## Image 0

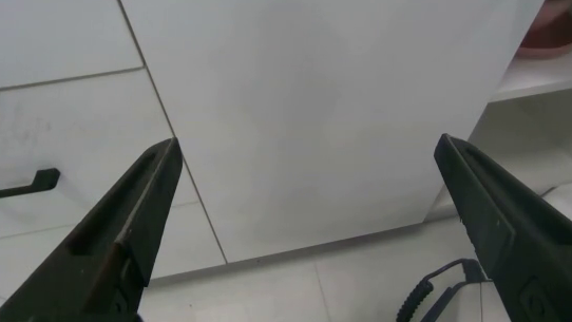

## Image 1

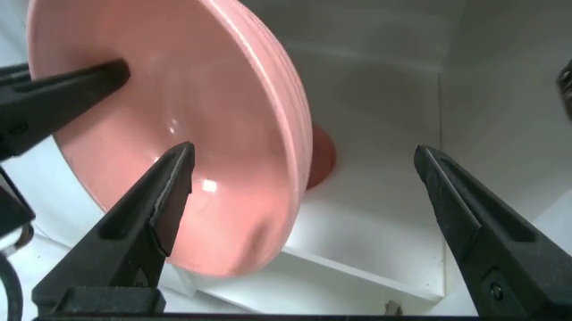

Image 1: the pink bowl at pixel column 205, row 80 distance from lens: 6.1 in
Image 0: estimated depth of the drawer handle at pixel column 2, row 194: 14.1 in
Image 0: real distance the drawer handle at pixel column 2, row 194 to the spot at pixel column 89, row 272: 15.1 in
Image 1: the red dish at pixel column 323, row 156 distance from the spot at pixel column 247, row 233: 10.8 in
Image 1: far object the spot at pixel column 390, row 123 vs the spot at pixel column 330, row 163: the spot at pixel column 390, row 123
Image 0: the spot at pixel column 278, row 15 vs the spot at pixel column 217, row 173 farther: the spot at pixel column 217, row 173
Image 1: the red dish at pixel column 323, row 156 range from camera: 16.4 in
